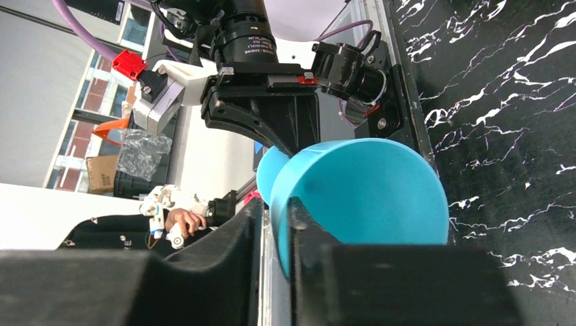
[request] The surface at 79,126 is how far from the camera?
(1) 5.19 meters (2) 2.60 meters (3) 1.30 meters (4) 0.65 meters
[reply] 2
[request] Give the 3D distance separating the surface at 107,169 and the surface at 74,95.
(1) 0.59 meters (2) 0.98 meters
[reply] 2
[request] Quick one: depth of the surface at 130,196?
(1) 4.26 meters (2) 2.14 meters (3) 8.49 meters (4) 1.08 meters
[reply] 2
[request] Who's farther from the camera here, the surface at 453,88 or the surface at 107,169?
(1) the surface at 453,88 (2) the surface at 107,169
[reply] 2
